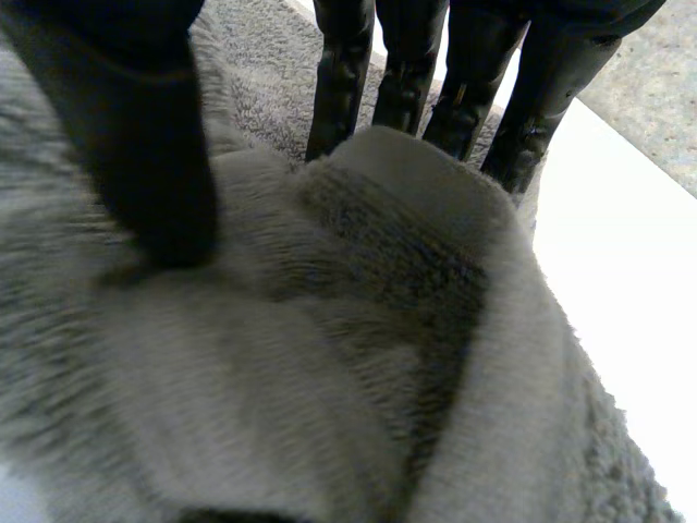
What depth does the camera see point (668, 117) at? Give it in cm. 44
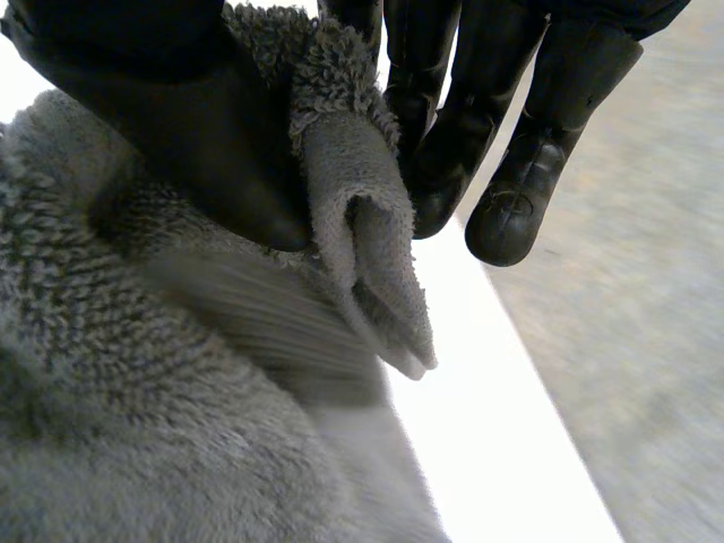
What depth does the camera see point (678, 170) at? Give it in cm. 56
